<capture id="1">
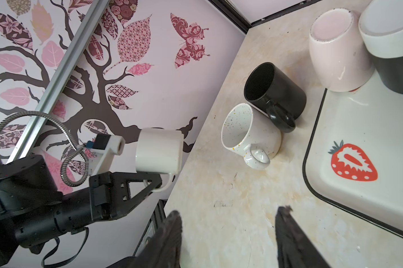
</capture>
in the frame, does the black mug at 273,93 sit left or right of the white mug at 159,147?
right
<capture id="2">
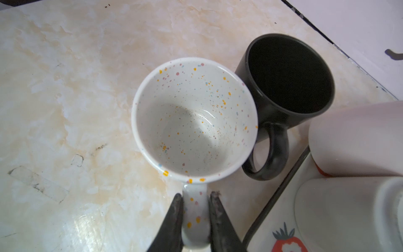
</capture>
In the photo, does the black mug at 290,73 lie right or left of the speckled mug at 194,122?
right
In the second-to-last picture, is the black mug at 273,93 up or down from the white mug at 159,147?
up
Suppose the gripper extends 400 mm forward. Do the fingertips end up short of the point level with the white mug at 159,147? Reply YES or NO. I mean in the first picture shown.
NO
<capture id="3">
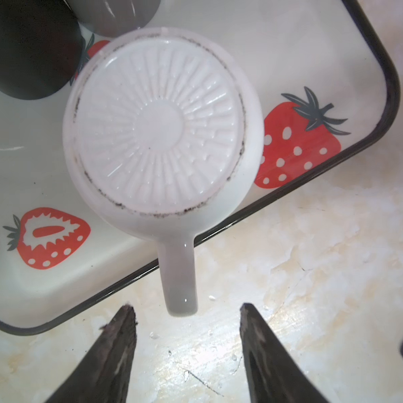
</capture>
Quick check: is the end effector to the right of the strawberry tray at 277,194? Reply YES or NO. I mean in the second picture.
NO
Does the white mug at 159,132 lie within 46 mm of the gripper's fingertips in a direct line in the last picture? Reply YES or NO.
NO
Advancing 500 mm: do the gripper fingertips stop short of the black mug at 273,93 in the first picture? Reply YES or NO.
NO
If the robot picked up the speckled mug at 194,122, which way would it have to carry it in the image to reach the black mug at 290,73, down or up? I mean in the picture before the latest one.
up
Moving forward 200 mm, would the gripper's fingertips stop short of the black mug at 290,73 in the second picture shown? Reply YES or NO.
NO
